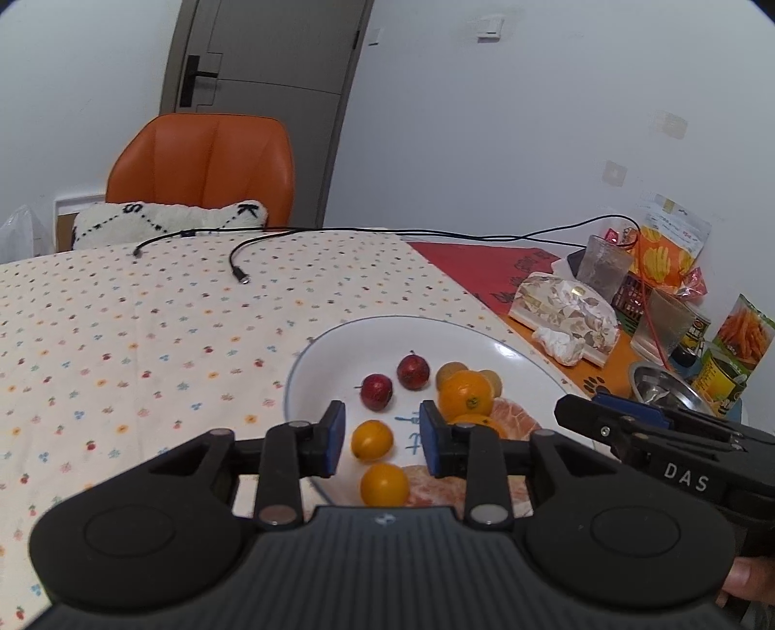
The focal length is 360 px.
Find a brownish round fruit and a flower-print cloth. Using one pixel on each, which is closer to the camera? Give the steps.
Brownish round fruit: pixel (456, 366), depth ≈ 26.8 cm
Flower-print cloth: pixel (125, 357), depth ≈ 22.6 cm
Depths: 22.6 < 26.8
Closer to the camera: flower-print cloth
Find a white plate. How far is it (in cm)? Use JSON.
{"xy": [359, 348], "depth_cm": 26.6}
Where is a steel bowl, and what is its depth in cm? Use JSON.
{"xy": [655, 385], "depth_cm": 30.5}
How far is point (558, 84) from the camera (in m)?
0.718
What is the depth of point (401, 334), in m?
0.289
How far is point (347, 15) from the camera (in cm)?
124.6
